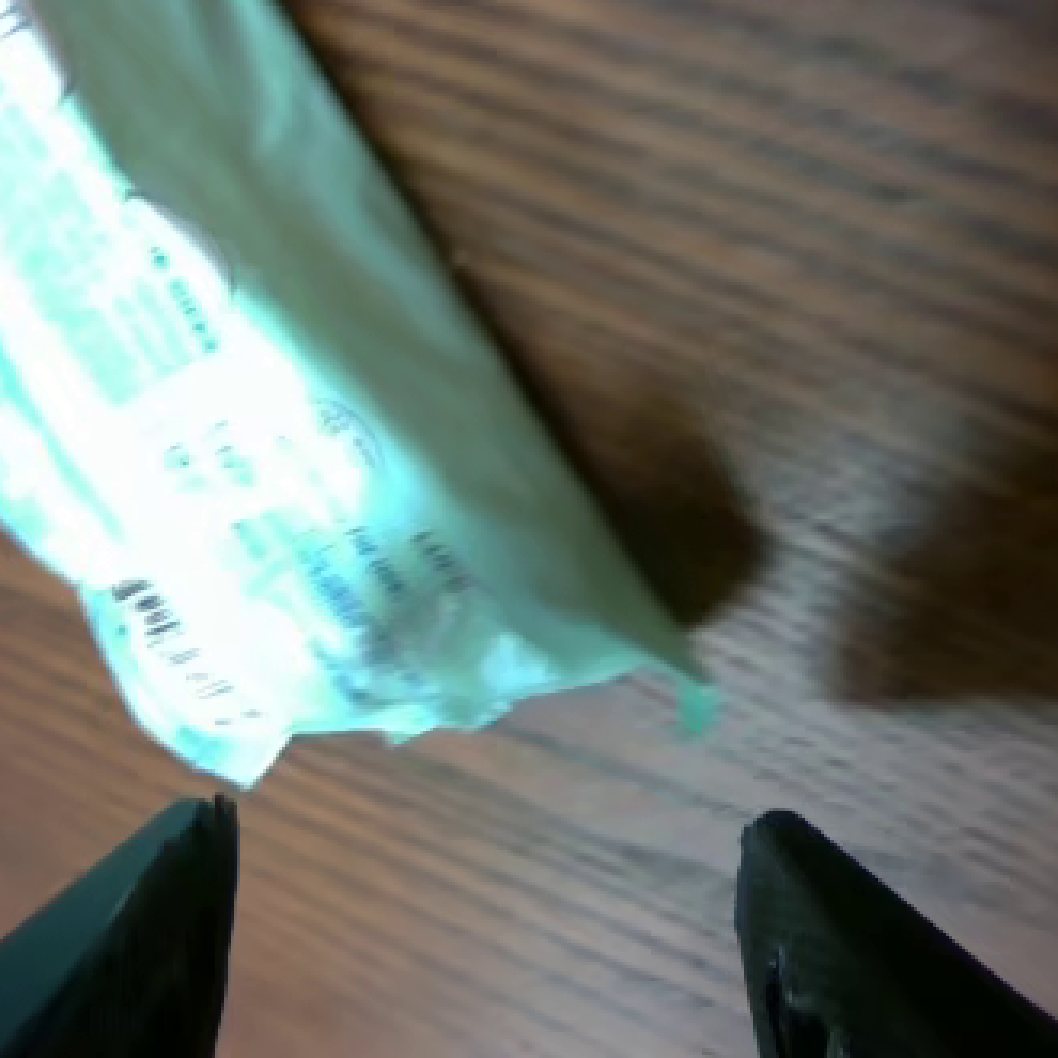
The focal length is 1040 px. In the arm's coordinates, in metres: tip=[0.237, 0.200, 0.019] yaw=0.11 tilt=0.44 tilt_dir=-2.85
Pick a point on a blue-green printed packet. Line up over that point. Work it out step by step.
Blue-green printed packet: pixel (36, 174)
Where the gripper would land: (593, 678)
Offset right in the picture ≈ -0.044 m
Offset up in the picture ≈ 0.057 m
Picture right, in the arm's axes = (cos(yaw), sin(yaw)) = (cos(0.11), sin(0.11)) = (0.994, 0.110)
Picture up, in the arm's axes = (-sin(yaw), cos(yaw)) = (-0.110, 0.994)
Move = offset right · picture right + offset up · picture up = -0.044 · (0.994, 0.110) + 0.057 · (-0.110, 0.994) = (-0.050, 0.052) m
New position = tip + move = (0.237, 0.200) + (-0.050, 0.052) = (0.187, 0.252) m
Length of the move = √((-0.050)² + 0.052²) = 0.072 m
Already lined up (within 0.02 m)? 0.072 ≥ 0.02, so no
